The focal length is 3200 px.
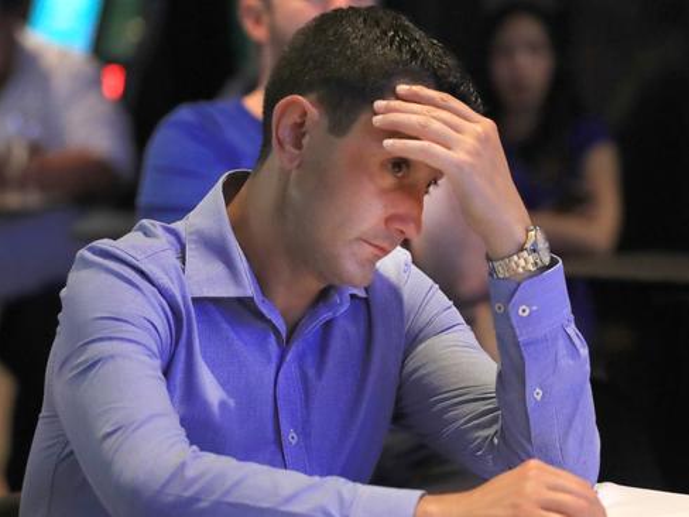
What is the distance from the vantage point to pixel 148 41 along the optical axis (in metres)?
13.3

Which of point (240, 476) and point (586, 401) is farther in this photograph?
point (586, 401)

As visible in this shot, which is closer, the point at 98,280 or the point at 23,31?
the point at 98,280

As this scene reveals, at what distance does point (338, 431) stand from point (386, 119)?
0.51m

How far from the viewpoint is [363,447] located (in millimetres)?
3852

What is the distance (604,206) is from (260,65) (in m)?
3.51

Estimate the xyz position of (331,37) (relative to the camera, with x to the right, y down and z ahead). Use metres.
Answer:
(-0.02, -0.25, 3.62)

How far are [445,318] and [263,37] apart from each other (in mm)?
2130

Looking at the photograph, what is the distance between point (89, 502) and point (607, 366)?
21.8ft

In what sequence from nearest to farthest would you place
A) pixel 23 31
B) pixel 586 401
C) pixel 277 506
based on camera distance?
pixel 277 506 < pixel 586 401 < pixel 23 31

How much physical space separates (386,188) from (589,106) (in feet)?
27.9

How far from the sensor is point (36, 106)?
35.9 ft

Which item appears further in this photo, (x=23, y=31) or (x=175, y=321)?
(x=23, y=31)

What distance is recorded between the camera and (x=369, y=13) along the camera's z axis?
3.70 m

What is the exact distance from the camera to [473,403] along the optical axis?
3.96 metres

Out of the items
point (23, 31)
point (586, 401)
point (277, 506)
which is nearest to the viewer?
point (277, 506)

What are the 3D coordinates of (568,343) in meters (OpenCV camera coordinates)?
(0.26, 0.10, 3.65)

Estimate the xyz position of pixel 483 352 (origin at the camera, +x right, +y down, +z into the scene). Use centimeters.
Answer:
(18, 12, 409)

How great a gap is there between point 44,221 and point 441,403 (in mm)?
7096

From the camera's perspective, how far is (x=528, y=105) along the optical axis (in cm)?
1002

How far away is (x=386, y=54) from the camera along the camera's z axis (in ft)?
11.6

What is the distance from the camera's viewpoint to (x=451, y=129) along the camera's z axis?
137 inches

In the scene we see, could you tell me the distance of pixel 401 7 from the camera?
468 inches
